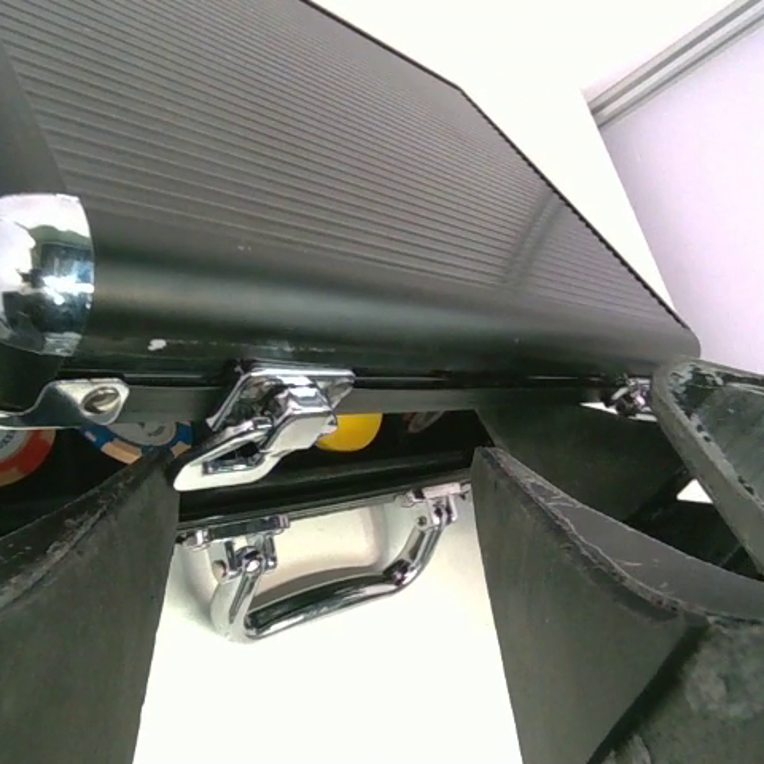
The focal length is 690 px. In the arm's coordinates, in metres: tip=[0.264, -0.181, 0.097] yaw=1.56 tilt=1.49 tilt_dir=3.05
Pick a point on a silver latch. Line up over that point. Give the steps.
Silver latch: at (271, 420)
Where the gripper would land: (122, 565)
Offset right in the image: about -0.024 m, after correcting for the viewing angle (in raw pixels, the point is right of the landing spot)
Offset up in the image: about -0.003 m
Image right, in the arm's axes = (cos(yaw), sin(yaw)) = (cos(1.56), sin(1.56)) = (0.011, 1.000)
Image up, in the arm's axes = (-sin(yaw), cos(yaw)) = (-1.000, 0.011)
Move = offset right * image right + offset up * image up = -0.024 * (0.011, 1.000) + (-0.003) * (-1.000, 0.011) = (0.003, -0.024) m
Target = tip + move = (0.264, -0.181) + (0.003, -0.024) = (0.267, -0.205) m
Length of the move = sqrt(0.003^2 + (-0.024)^2) = 0.024 m
Already lined up (within 0.02 m)? 0.024 >= 0.02, so no
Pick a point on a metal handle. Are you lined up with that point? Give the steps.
Metal handle: at (247, 621)
Where the gripper would land: (122, 565)
Offset right in the image: about 0.042 m
Offset up in the image: about -0.011 m
Image right, in the arm's axes = (cos(yaw), sin(yaw)) = (cos(1.56), sin(1.56)) = (0.011, 1.000)
Image up, in the arm's axes = (-sin(yaw), cos(yaw)) = (-1.000, 0.011)
Move = offset right * image right + offset up * image up = 0.042 * (0.011, 1.000) + (-0.011) * (-1.000, 0.011) = (0.011, 0.042) m
Target = tip + move = (0.264, -0.181) + (0.011, 0.042) = (0.275, -0.139) m
Length of the move = sqrt(0.011^2 + 0.042^2) = 0.043 m
Lined up (within 0.02 m)? 0.043 >= 0.02, so no
